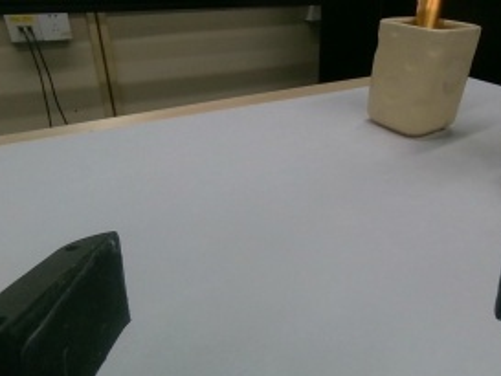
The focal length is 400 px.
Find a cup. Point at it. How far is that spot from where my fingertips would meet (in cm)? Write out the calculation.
Where the fingertips would meet: pixel (305, 246), depth ≈ 11.4 cm
Cup: pixel (419, 77), depth ≈ 39.4 cm
Ahead = object depth − fingertip depth = 39.4 − 11.4 = 28.0 cm
Right of the fingertips ≈ 13.7 cm
Down from the fingertips ≈ -14.9 cm
Straight-line distance = √(ahead² + right² + down²) = √(28.0² + 13.7² + (-14.9)²) = 34.5 cm
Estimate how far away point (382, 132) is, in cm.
44.1
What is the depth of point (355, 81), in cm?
67.3
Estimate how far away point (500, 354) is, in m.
0.198
